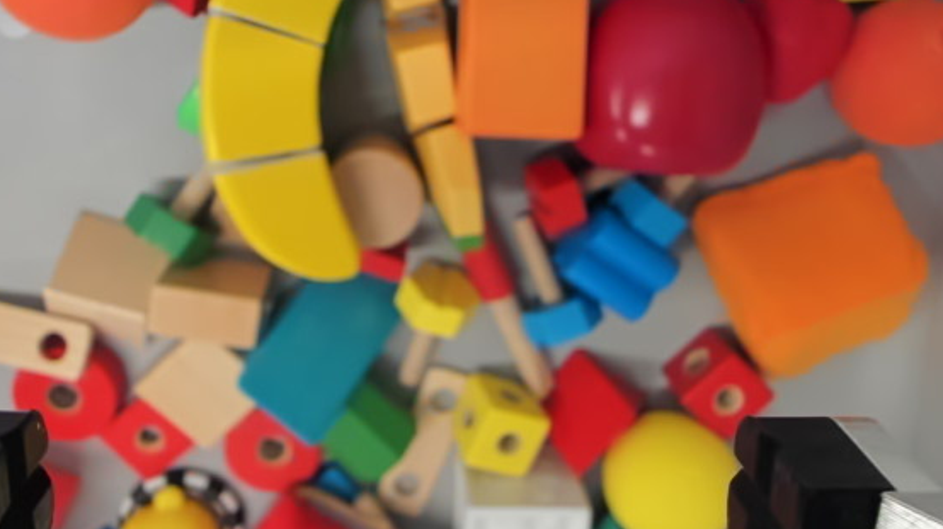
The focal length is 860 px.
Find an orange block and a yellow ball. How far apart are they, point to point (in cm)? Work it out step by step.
Orange block: at (816, 259), depth ≈ 37.0 cm
Yellow ball: at (668, 472), depth ≈ 38.2 cm
Difference across the image ≈ 11.2 cm
Depth difference = 38.2 - 37.0 = 1.2 cm
Straight-line distance = sqrt(difference across the image^2 + depth difference^2) = sqrt(11.2^2 + 1.2^2) = 11.3 cm
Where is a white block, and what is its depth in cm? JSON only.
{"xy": [521, 526], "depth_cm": 39.0}
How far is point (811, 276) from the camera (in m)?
0.367
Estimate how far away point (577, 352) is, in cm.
41.7
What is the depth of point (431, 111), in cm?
33.5
